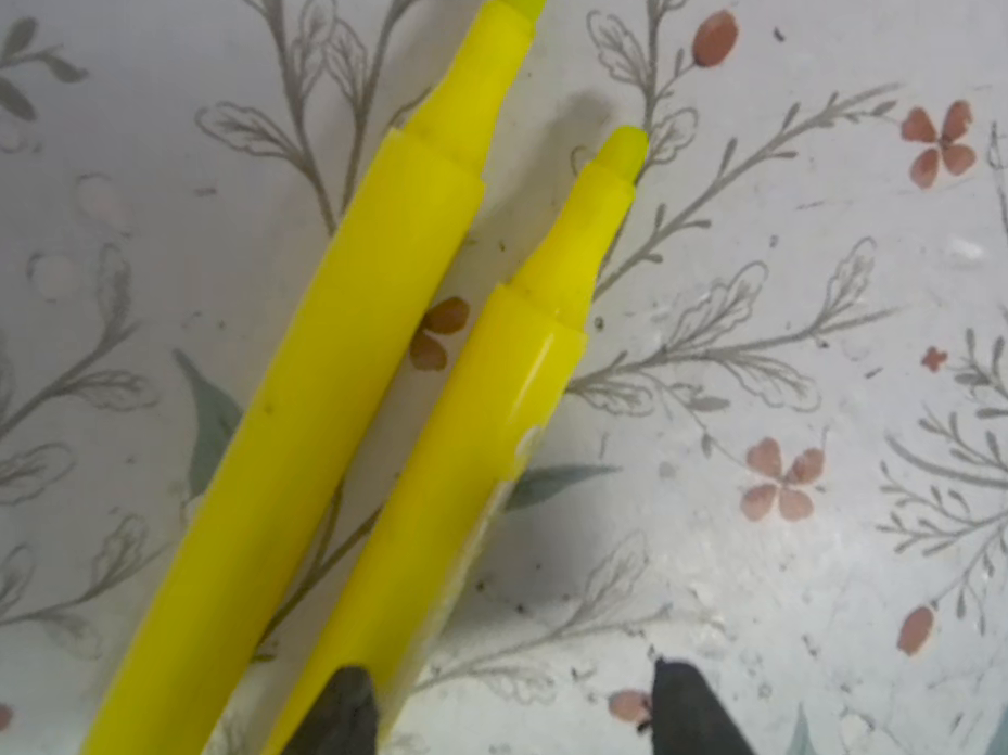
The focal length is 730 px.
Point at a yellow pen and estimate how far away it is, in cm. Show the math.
Position in the image: (399, 237)
Edge pixels: (270, 364), (373, 416)
Apparent size = sqrt((373 - 270)^2 + (416 - 364)^2) = 115 px
Physical size: about 1.4 cm
Distance from the camera = focal length * physical size / apparent size = 730 * 1.4 / 115 = 8.9 cm
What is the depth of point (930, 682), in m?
0.12
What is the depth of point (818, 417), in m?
0.11
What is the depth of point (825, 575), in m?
0.11
